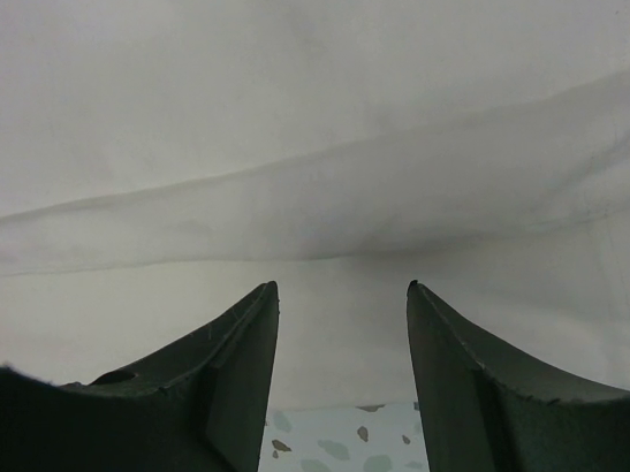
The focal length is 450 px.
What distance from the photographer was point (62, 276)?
8.85 inches

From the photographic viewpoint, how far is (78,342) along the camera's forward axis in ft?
0.775

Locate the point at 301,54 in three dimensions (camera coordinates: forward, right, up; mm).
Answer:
(163, -5, 65)

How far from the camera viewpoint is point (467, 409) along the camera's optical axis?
7.5 cm

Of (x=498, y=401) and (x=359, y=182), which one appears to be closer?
(x=498, y=401)

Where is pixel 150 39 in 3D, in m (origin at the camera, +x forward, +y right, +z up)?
(0.176, -0.062, 0.074)

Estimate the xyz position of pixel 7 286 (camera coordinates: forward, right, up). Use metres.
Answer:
(0.236, -0.154, -0.025)

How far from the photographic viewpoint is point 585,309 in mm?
163

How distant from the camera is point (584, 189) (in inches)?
5.95

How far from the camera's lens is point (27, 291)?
234 mm

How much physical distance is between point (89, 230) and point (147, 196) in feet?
0.122

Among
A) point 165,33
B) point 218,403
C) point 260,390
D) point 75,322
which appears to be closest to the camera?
point 218,403

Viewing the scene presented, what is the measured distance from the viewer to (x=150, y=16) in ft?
0.567

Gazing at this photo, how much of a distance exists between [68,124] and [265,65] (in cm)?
9.2

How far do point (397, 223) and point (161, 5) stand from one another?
0.392 ft

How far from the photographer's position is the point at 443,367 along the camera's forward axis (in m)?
0.093

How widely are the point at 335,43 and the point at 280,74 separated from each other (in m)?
0.023

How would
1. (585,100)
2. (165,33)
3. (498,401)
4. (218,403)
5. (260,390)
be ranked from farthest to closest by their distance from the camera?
(165,33), (585,100), (260,390), (218,403), (498,401)

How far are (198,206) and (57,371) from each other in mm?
133

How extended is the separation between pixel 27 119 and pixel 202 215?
87 mm

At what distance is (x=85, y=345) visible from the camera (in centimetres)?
23.6

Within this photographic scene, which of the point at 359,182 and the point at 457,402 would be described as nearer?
the point at 457,402

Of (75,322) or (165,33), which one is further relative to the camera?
(75,322)
